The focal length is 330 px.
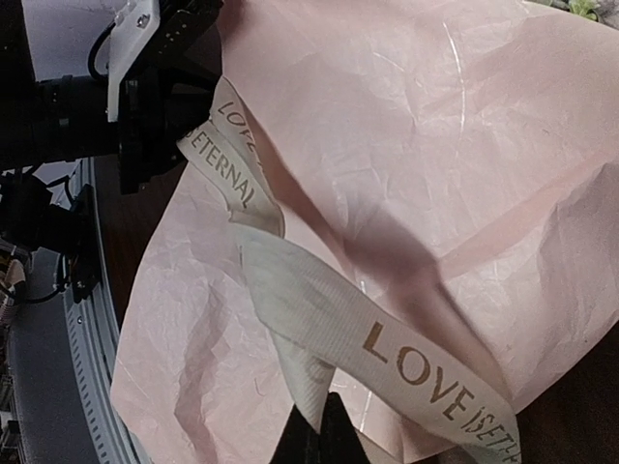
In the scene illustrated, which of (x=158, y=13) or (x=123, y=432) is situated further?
(x=123, y=432)

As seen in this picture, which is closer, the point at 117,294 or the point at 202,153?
the point at 202,153

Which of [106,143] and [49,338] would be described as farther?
[49,338]

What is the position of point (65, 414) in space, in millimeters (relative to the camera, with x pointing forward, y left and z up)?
(310, 343, -254)

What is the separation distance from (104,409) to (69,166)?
1.569 ft

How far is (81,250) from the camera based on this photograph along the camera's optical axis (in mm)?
376

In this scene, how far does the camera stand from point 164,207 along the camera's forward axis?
1.049 ft

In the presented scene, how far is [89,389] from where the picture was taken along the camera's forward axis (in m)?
0.296

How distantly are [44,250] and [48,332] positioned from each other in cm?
18.7

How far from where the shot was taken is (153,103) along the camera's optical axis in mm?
168

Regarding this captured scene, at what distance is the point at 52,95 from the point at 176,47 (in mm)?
88

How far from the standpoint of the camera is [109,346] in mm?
298

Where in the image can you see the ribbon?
[387, 353]

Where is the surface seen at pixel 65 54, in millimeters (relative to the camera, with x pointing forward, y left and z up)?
(374, 407, 287)

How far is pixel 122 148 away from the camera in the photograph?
6.33 inches

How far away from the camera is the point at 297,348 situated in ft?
0.272

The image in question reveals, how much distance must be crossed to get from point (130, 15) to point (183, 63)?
6.5 cm

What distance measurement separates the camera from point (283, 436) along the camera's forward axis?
0.067 m
